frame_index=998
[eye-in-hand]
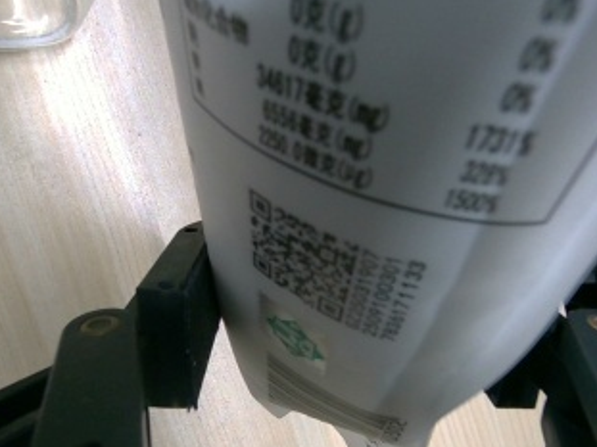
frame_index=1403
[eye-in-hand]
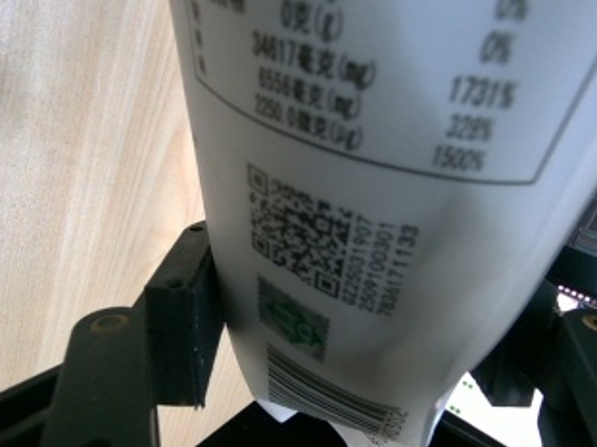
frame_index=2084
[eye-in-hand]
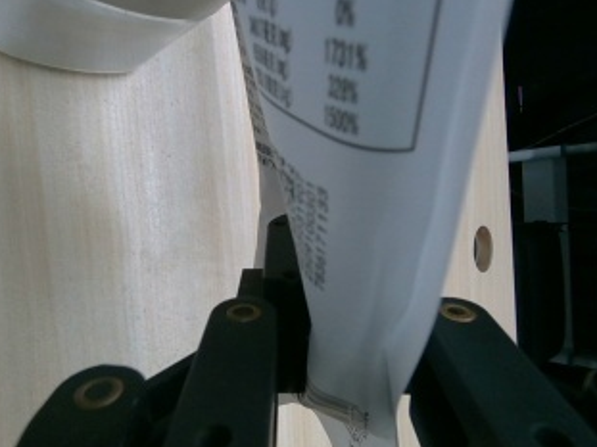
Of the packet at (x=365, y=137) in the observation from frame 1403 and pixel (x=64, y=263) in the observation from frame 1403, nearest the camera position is the packet at (x=365, y=137) in the observation from frame 1403.
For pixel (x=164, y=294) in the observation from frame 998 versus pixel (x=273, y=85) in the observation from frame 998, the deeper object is pixel (x=164, y=294) in the observation from frame 998.
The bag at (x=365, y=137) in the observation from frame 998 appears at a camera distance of 43mm.
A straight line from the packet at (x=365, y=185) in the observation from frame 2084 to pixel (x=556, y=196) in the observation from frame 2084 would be 1585mm long.
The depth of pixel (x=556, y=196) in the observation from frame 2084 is 1392mm.
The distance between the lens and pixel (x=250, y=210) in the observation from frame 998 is 58mm.
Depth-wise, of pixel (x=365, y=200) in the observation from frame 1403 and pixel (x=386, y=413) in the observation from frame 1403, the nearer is pixel (x=365, y=200) in the observation from frame 1403.
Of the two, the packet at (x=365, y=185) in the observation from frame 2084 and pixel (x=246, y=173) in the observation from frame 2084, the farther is pixel (x=246, y=173) in the observation from frame 2084.
